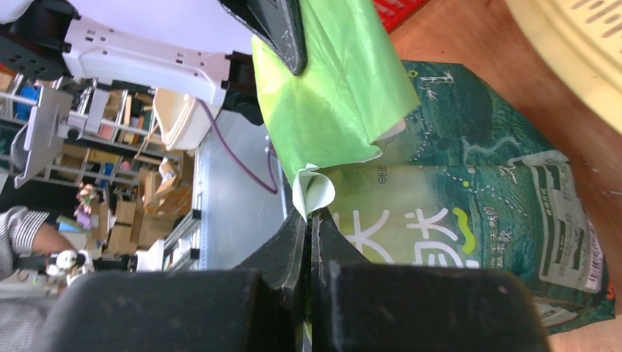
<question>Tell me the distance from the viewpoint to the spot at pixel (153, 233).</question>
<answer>352.6 centimeters</answer>
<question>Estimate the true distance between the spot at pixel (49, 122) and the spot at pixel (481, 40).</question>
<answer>83.0 centimeters</answer>
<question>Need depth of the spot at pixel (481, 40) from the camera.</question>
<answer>31.5 centimeters</answer>
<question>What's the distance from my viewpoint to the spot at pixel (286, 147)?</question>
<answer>14.6 centimeters</answer>
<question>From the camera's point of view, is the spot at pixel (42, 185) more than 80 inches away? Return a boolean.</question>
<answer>true</answer>
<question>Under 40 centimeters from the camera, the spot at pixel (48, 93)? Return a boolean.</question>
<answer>false</answer>
